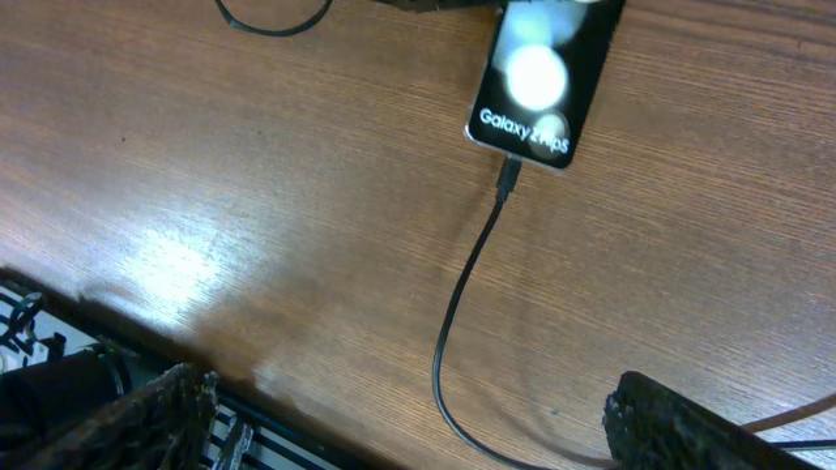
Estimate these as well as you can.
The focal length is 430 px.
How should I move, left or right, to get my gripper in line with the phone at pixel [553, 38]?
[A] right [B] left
A
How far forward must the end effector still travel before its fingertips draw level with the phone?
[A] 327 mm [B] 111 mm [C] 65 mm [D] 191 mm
D
